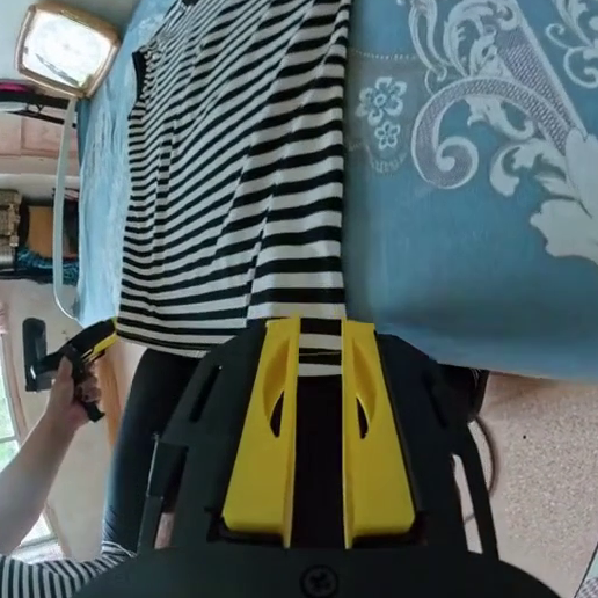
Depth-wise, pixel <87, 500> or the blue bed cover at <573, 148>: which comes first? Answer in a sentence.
Weighing pixel <87, 500> against the blue bed cover at <573, 148> for camera distance, the nearer is the blue bed cover at <573, 148>.
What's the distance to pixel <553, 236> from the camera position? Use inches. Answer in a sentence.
The z-distance from the camera to pixel <553, 236> is 5.2 inches.
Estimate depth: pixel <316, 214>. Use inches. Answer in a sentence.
The z-distance from the camera to pixel <316, 214> is 9.2 inches.
